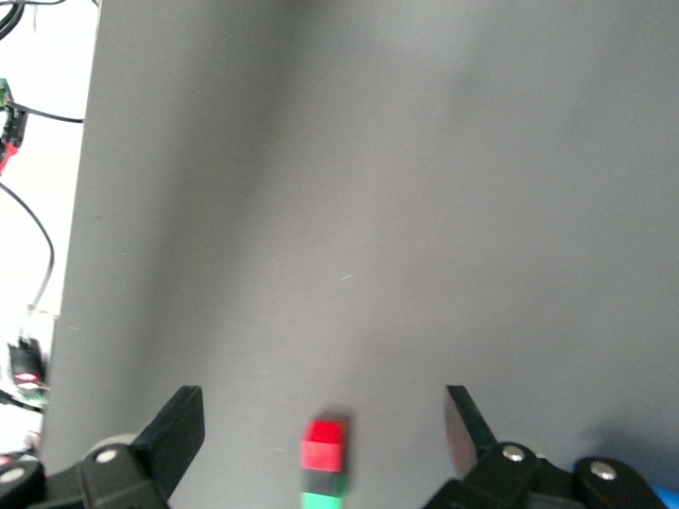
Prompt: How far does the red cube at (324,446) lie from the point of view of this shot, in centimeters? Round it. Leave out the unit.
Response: 42

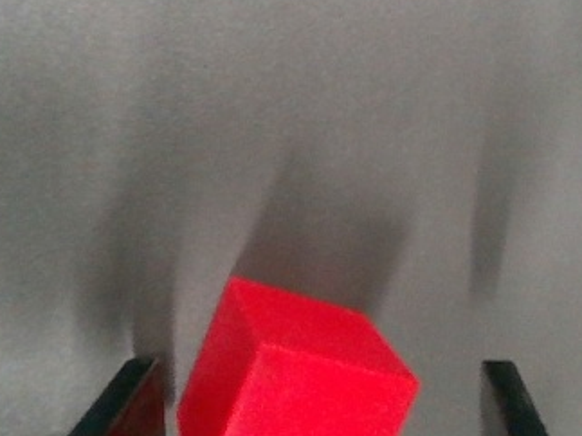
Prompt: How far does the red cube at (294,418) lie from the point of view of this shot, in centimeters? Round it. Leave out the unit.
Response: 13

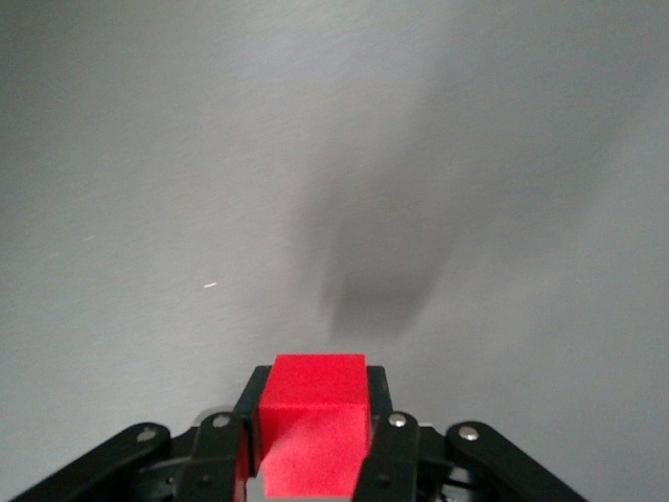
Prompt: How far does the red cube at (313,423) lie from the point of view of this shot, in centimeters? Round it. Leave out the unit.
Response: 12

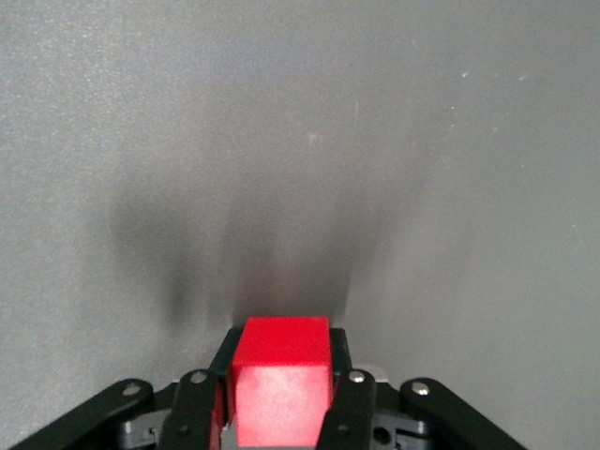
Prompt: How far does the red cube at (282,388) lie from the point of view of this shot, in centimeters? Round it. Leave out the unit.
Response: 12

